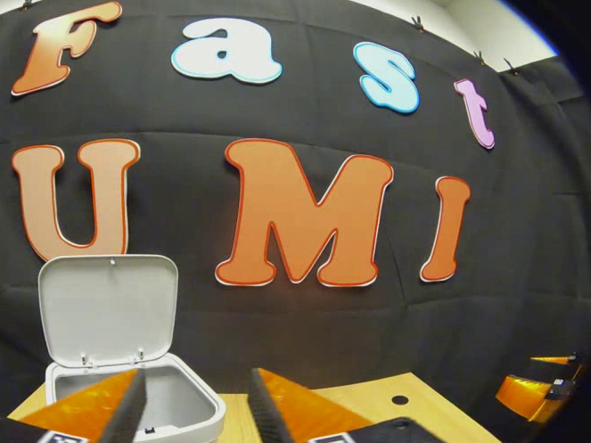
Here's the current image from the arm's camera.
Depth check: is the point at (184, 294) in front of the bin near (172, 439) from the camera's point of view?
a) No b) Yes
a
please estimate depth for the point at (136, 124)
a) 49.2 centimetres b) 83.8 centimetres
a
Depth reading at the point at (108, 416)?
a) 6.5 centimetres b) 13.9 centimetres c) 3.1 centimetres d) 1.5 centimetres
a
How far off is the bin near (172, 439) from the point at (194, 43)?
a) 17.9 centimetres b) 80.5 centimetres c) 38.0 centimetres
b
